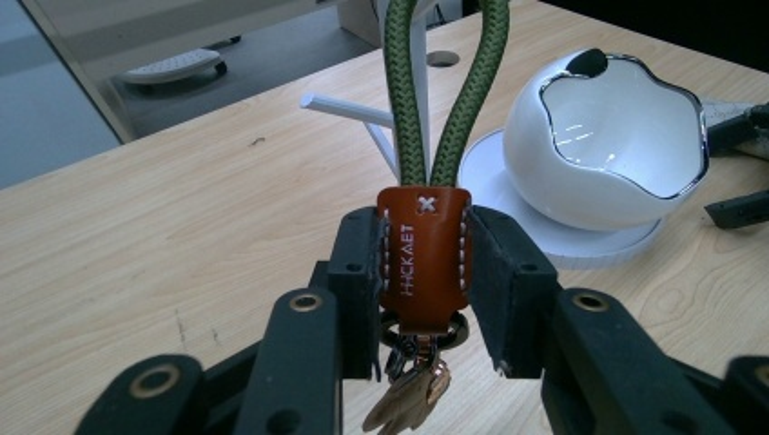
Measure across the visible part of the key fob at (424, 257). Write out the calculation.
Actual span ≈ 3.6 cm
Opposite edges: (424, 187), (424, 334)
Apparent span = 334 − 187 = 147 px
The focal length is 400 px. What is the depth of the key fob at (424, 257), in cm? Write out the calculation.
Distance from the camera = focal length × actual span ÷ apparent span = 400 × 3.6 ÷ 147 = 9.8 cm
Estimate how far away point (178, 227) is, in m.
0.353
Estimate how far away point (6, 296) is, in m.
0.315
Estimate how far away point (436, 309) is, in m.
0.095
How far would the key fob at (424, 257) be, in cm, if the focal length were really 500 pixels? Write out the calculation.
Distance from the camera = focal length × actual span ÷ apparent span = 500 × 3.6 ÷ 147 = 12.2 cm
